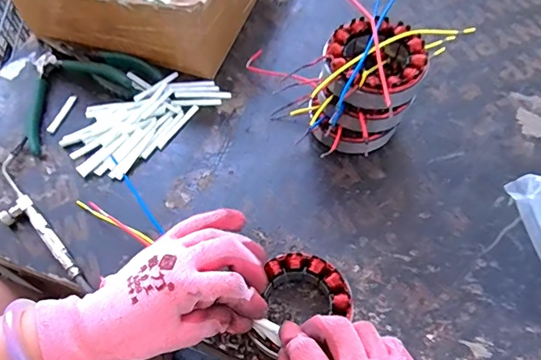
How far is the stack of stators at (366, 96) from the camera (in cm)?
41.6
